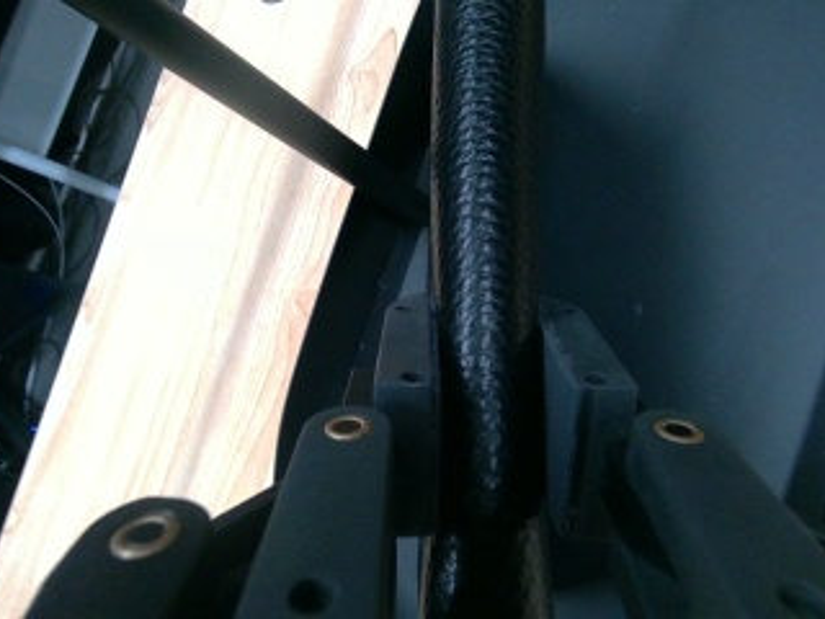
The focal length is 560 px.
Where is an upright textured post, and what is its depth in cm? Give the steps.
Position in the image: (485, 194)
Opposite edges: (434, 309), (537, 309)
Span in pixels = 537 - 434 = 103 px
Actual span: about 1.8 cm
Depth = focal length * actual span / span in pixels = 560 * 1.8 / 103 = 9.8 cm
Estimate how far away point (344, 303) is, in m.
0.20
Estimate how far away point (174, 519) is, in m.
0.06
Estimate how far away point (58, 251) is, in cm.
145.9
